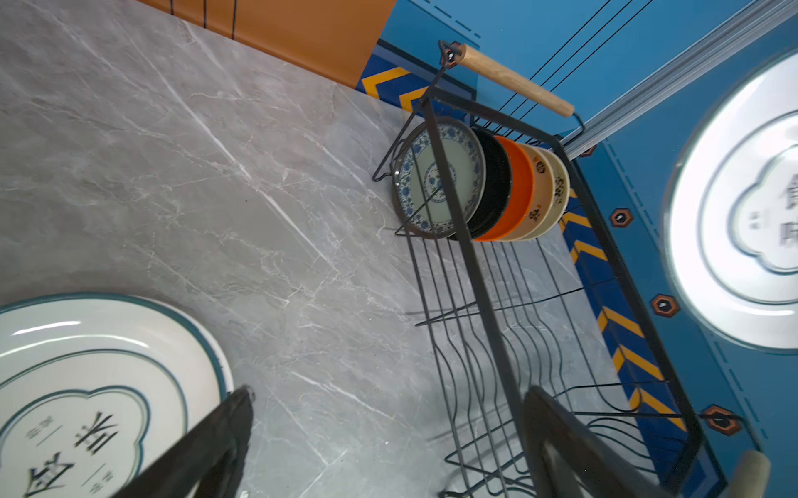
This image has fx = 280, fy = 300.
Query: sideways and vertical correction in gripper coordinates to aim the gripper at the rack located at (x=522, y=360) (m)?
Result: The in-plane displacement from the gripper axis to the rack located at (x=522, y=360) amounts to 0.221 meters to the right and 0.274 meters down.
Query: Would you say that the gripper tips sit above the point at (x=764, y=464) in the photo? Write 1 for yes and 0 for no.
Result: 1.
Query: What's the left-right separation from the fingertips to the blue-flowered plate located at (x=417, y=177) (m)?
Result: Estimate: 0.046 meters to the right.
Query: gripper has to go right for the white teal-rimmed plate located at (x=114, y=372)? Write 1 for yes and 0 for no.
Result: 0
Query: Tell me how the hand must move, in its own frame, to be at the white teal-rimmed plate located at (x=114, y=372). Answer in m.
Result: The gripper should go 0.190 meters to the left, 0.075 meters down and 0.078 meters forward.
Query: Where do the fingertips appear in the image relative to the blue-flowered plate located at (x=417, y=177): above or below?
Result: The fingertips appear below the blue-flowered plate located at (x=417, y=177) in the image.
